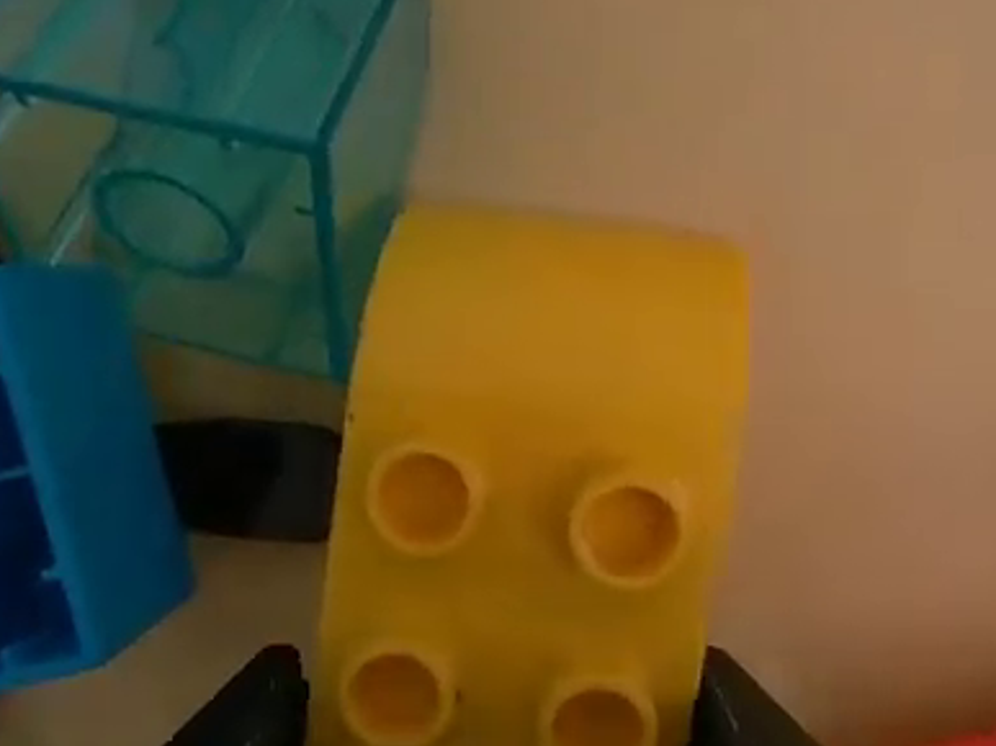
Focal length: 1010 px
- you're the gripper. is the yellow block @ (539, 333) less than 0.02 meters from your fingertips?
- no
